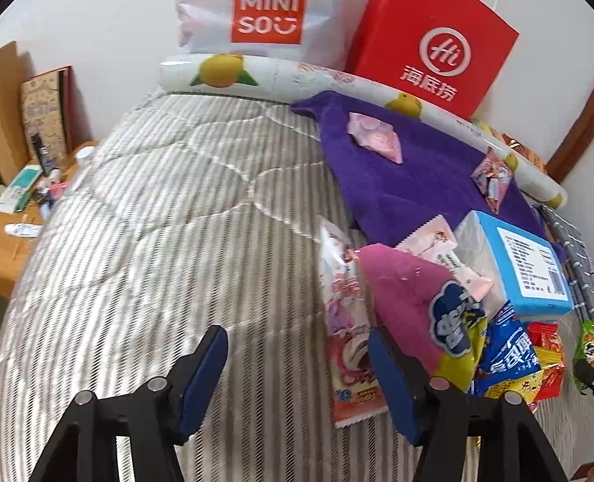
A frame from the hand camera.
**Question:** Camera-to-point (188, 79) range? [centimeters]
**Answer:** 28

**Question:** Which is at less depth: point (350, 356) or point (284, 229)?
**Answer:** point (350, 356)

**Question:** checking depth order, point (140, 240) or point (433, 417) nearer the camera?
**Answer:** point (433, 417)

